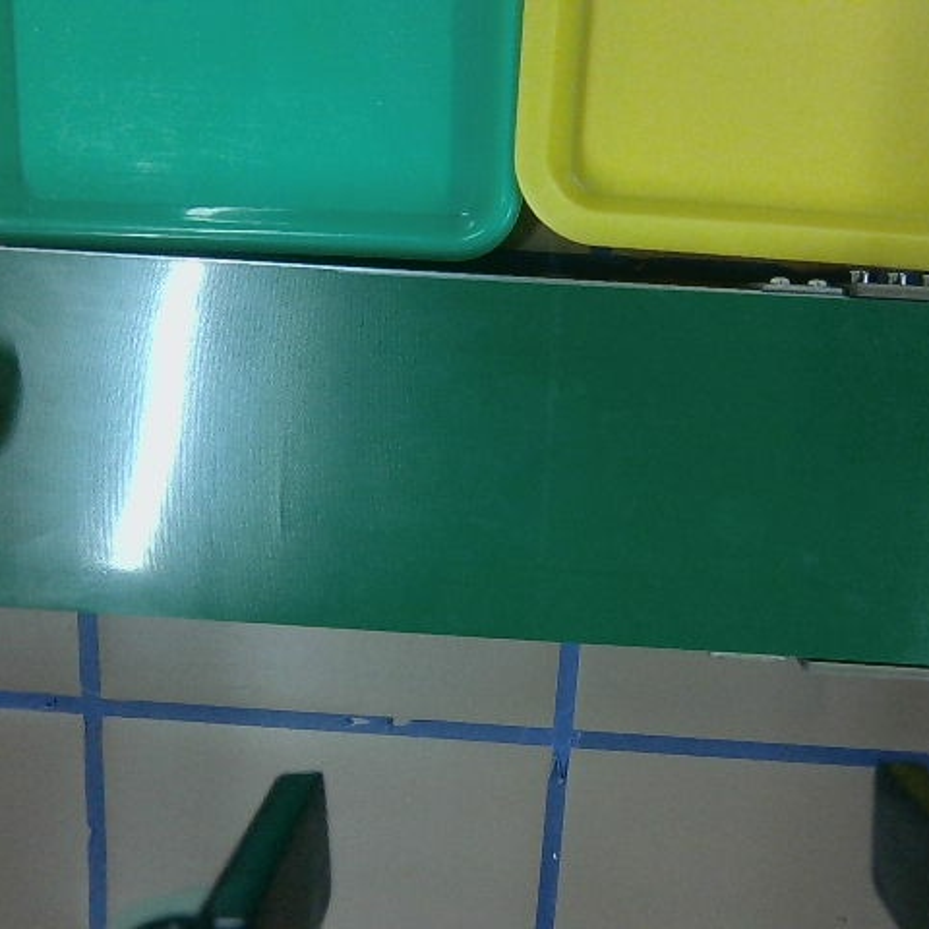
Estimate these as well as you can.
**sideways move needed to align with the green tray near (333, 126)? [cm] Round it.**
10 cm left, approximately.

**How far to go forward till I'm level with the green tray near (333, 126)? [cm] Round it.**
Roughly 27 cm ahead of the tips.

**camera to the yellow tray near (900, 134) distance pls
[cm] Round it.**
It's about 40 cm away.

**How far above or below the gripper's pointing line does the green tray near (333, 126) sit in the in-hand camera? [cm] Round it.**
A correction of 18 cm up.

**how far should the hand go to the side and up or down to be in front of the yellow tray near (900, 134)
[cm] Round it.**
15 cm right and 18 cm up to line up with the yellow tray near (900, 134).

